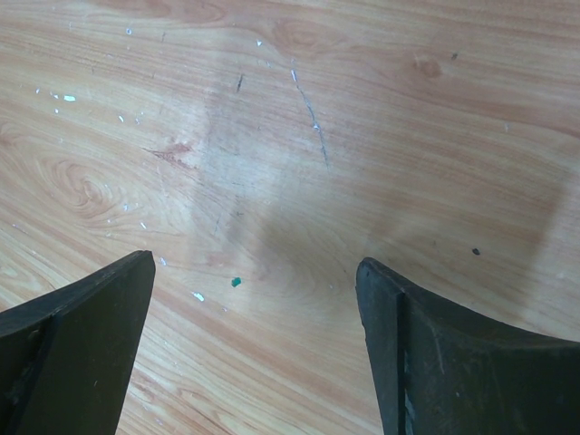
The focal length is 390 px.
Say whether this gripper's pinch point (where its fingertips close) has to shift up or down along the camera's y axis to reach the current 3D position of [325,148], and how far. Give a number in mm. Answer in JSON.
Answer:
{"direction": "up", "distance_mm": 44}

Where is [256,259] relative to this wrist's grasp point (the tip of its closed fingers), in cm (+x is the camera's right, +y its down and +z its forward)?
(0.0, 0.2, 2.4)

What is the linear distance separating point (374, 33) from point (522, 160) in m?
0.064

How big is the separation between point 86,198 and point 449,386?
0.664 ft

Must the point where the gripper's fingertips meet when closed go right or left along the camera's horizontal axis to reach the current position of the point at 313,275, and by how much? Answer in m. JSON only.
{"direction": "right", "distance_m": 0.024}

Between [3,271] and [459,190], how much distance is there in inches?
11.55

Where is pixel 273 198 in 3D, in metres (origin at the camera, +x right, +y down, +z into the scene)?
(-0.007, -0.008, 0.163)

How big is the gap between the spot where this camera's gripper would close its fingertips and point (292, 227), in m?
0.025

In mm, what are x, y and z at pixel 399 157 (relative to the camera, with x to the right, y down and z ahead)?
(38, -21, 140)

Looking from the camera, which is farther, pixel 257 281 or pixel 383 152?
pixel 257 281

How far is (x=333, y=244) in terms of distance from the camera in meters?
0.157

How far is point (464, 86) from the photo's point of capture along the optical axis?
0.127 metres

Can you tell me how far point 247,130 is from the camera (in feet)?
0.529

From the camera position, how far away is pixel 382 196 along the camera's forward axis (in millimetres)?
145

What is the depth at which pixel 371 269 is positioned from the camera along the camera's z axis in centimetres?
12.9

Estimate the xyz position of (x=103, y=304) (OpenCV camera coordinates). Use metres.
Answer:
(-0.051, 0.024, 0.103)

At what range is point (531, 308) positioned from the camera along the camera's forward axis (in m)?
0.134

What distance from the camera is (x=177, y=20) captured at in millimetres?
163

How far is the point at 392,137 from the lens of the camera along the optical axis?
0.139 metres

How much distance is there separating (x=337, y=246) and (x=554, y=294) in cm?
7.3

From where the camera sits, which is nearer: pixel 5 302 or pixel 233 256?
pixel 233 256

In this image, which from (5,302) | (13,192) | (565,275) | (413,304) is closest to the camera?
(413,304)

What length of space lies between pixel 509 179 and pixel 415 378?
0.075 metres

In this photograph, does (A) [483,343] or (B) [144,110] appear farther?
(B) [144,110]

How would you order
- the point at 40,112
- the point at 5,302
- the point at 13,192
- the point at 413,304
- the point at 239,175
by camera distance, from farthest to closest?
the point at 5,302, the point at 13,192, the point at 40,112, the point at 239,175, the point at 413,304

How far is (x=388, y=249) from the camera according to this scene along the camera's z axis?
0.149 meters

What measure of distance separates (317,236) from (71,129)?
0.486 feet
